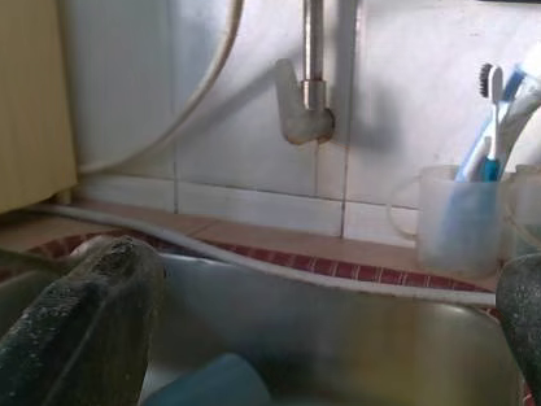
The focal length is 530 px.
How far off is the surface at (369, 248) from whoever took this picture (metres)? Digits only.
0.471
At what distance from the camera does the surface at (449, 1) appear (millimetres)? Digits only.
420
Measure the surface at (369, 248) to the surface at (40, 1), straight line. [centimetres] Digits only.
39.3
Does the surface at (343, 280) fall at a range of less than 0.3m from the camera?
Nope
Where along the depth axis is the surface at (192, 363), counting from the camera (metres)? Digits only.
0.487
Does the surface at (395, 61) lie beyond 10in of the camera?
Yep
